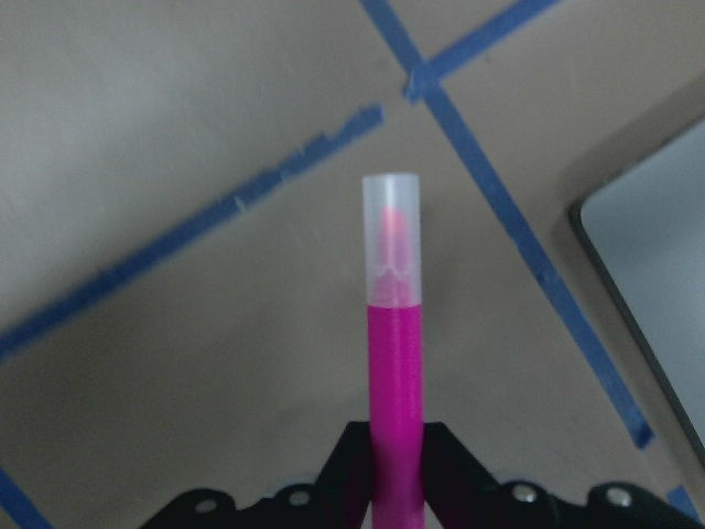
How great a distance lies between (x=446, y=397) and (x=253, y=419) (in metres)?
0.086

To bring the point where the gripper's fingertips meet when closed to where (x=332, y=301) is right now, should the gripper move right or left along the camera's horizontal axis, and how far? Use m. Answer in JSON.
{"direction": "left", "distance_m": 0.022}

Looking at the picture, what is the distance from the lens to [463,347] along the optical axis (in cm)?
22.8

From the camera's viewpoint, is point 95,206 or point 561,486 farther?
point 561,486

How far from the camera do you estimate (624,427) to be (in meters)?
0.241

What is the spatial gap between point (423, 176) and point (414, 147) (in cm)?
1.3

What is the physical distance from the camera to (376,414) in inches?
5.50

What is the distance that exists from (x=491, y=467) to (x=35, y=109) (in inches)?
9.73

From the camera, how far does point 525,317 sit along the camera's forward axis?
9.07 inches

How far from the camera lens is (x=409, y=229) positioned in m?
0.146

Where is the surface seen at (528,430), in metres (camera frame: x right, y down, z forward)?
(0.080, 0.075, 0.235)

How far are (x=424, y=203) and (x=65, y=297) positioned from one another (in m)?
0.154

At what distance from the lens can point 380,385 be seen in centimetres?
14.0

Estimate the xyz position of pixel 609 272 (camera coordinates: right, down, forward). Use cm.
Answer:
(11.2, 0.3, 22.5)

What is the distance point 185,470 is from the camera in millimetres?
220

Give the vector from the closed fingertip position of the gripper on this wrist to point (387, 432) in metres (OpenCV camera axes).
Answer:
(-0.004, -0.013, -0.023)

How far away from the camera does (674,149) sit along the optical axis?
228mm

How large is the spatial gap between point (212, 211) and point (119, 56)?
70 millimetres

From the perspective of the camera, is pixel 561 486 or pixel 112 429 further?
pixel 561 486

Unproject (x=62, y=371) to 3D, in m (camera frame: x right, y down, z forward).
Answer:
(-0.121, 0.044, 0.211)

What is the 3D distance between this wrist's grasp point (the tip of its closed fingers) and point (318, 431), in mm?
72

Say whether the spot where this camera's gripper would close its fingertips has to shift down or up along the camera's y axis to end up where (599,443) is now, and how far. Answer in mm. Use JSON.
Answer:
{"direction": "down", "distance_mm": 26}

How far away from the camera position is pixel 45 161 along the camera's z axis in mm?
204

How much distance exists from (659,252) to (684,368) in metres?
0.055

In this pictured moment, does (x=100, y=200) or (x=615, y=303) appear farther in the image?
(x=615, y=303)
